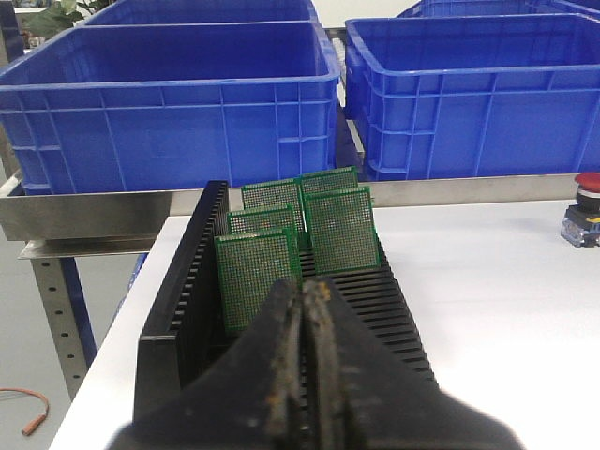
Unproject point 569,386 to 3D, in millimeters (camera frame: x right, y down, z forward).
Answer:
(194, 132, 335)

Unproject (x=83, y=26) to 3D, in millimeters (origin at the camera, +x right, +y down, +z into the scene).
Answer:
(-366, -300, 783)

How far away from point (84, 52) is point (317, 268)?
616 mm

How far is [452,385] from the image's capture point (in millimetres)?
340

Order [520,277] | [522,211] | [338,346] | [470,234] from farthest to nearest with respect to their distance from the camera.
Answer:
1. [522,211]
2. [470,234]
3. [520,277]
4. [338,346]

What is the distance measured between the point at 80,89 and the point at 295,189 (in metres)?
0.278

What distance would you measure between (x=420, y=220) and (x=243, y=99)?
0.268 meters

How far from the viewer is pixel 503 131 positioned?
597mm

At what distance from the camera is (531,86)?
0.564 meters

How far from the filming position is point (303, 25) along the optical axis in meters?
0.796

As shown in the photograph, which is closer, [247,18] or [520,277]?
[520,277]

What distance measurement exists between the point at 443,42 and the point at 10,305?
5.709ft

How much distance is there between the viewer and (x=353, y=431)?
0.063 m

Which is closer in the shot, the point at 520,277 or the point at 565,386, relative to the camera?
the point at 565,386

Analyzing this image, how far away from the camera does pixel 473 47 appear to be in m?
0.835

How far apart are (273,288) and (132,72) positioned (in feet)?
2.643

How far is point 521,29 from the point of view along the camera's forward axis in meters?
0.825

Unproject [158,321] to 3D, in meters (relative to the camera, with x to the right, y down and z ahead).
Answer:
(-0.082, 0.067, 0.266)

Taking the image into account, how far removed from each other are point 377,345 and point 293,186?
38.8 cm

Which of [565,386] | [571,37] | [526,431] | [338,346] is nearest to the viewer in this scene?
[338,346]

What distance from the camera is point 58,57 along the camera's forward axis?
709mm

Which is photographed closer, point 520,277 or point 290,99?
point 520,277

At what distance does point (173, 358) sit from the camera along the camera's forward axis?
256 mm
